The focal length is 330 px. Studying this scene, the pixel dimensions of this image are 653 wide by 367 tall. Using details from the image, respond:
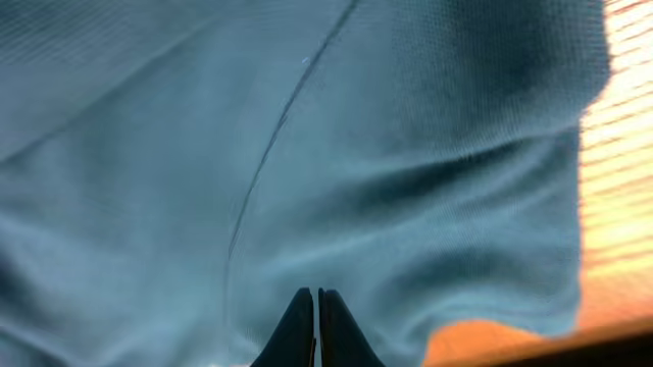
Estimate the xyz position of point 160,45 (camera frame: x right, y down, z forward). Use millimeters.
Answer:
(-46, -39, 93)

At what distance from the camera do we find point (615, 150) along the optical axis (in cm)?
11.8

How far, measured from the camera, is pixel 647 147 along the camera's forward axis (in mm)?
118

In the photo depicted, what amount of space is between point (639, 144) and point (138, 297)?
0.223m

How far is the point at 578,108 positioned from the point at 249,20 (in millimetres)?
104

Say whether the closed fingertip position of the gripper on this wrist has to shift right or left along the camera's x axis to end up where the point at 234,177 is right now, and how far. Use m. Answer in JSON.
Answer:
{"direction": "left", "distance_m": 0.033}

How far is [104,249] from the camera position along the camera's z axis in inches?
5.67

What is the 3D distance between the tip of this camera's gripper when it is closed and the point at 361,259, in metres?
0.061

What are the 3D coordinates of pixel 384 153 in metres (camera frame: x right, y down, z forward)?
(0.021, -0.010, 0.117)

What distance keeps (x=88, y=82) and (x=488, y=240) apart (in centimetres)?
16.3

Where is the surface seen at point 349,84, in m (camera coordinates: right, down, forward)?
(0.008, -0.030, 0.101)

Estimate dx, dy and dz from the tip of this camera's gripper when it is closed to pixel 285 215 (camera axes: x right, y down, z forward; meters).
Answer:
(-0.015, -0.021, 0.040)

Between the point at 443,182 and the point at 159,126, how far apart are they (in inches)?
4.04

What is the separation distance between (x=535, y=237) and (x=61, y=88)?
189 mm

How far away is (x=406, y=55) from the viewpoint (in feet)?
0.317

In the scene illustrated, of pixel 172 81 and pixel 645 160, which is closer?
pixel 172 81

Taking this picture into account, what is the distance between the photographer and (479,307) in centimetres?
17.4

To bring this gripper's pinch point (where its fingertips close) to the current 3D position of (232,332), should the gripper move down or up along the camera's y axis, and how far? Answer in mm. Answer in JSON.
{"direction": "down", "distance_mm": 51}

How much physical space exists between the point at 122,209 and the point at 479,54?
0.456 ft

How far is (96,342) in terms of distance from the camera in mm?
189

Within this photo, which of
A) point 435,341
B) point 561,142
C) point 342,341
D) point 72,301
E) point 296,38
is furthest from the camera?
point 435,341

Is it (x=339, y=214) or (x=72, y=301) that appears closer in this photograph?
(x=339, y=214)

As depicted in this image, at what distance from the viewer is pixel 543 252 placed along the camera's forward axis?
153 millimetres

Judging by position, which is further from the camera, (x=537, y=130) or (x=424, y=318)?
(x=424, y=318)

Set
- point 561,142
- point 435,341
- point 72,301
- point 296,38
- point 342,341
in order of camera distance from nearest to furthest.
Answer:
point 342,341
point 296,38
point 561,142
point 72,301
point 435,341

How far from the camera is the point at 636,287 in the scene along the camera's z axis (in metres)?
0.174

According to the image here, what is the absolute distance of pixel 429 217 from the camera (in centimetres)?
13.6
